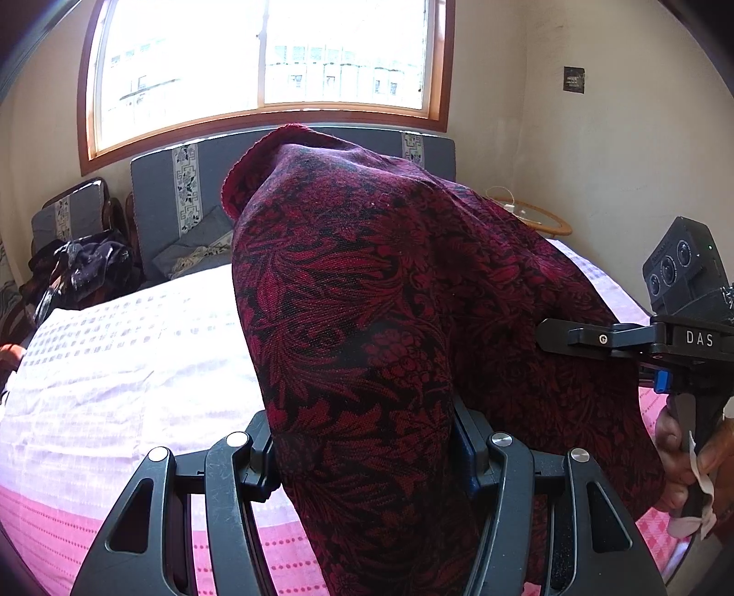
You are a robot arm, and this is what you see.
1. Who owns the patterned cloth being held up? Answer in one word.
Unknown
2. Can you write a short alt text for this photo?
Grippers hold up a dark red floral cloth above a bed in a sunlit room.
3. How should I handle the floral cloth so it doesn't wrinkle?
Hold it by the edges and smooth it flat.
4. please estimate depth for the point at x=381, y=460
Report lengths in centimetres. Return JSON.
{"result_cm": 7.2}
